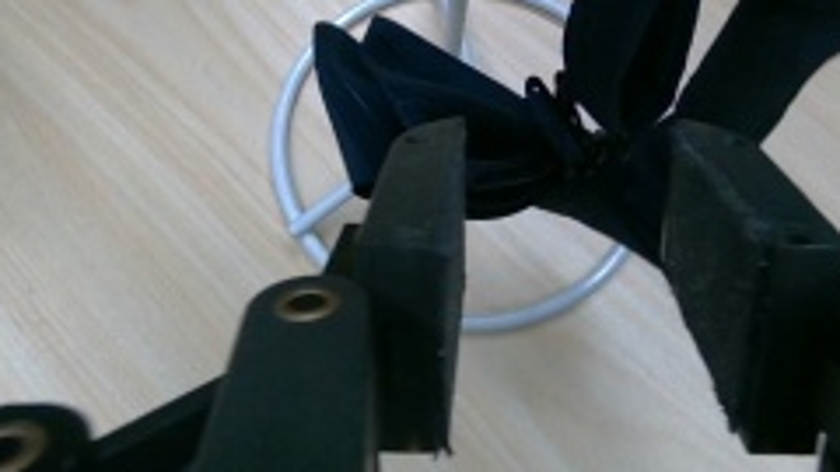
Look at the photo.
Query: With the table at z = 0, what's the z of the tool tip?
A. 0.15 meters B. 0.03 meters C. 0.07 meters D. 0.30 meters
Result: A
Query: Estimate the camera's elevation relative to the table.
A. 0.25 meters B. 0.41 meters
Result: A
